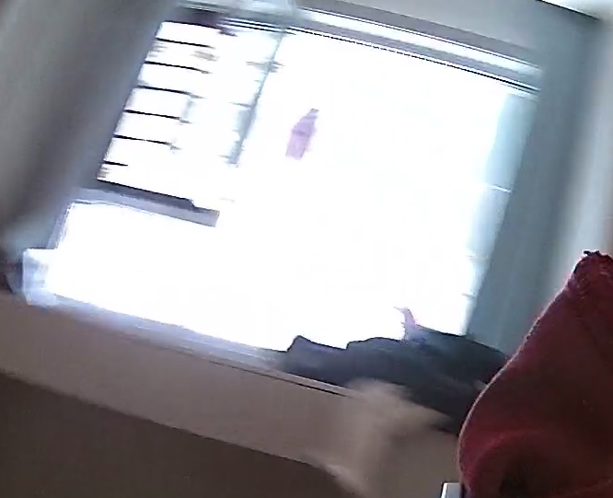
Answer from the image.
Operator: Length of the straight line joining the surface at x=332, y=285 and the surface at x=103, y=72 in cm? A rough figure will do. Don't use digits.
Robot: One hundred seventeen centimetres.
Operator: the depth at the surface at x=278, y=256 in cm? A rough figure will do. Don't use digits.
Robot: Two hundred fifty-one centimetres.
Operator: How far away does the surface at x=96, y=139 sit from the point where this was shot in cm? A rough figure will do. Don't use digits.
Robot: Two hundred thirty-three centimetres.
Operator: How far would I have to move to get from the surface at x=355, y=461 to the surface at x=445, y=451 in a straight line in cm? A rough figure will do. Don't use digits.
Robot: Twenty-three centimetres.
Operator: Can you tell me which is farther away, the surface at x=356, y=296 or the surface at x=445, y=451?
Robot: The surface at x=356, y=296.
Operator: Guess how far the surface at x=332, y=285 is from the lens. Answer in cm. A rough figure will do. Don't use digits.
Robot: Two hundred forty-five centimetres.
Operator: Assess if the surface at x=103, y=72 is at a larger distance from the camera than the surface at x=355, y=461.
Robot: Yes.
